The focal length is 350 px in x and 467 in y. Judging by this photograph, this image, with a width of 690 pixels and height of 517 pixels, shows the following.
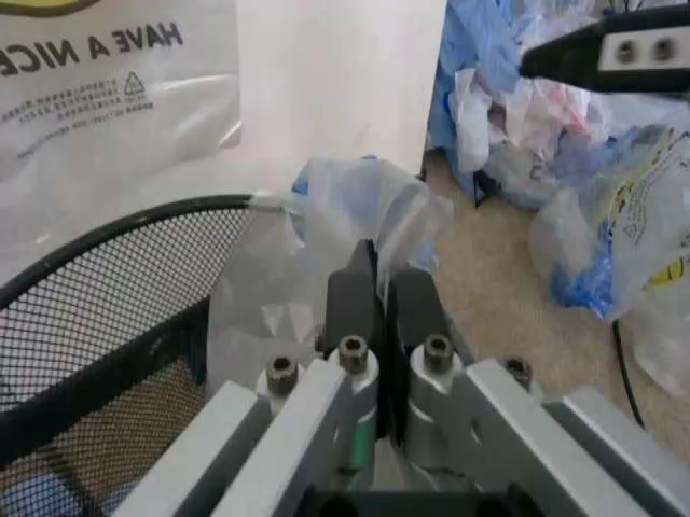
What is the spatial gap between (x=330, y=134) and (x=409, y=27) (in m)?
0.177

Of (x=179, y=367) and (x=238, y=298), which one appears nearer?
(x=238, y=298)

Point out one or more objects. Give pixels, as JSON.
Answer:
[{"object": "thin clear bag", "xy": [356, 215]}]

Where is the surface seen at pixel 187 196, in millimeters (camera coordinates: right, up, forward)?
(-180, 55, 399)

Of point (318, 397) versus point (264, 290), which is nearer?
point (318, 397)

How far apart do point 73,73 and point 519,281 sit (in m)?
0.634

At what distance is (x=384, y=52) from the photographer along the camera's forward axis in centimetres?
51.6

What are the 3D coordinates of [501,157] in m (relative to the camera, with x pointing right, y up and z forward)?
(0.320, 0.156, 0.710)

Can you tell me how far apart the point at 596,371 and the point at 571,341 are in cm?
4.3

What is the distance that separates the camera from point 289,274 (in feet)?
0.704

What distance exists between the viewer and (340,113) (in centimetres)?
50.5

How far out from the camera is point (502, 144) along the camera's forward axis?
2.350ft

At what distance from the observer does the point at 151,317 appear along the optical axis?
0.427 metres

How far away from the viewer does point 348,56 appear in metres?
0.476

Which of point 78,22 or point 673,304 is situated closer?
point 78,22

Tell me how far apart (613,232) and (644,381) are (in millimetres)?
163

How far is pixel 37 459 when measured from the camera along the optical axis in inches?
14.83

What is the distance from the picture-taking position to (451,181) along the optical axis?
0.788 meters
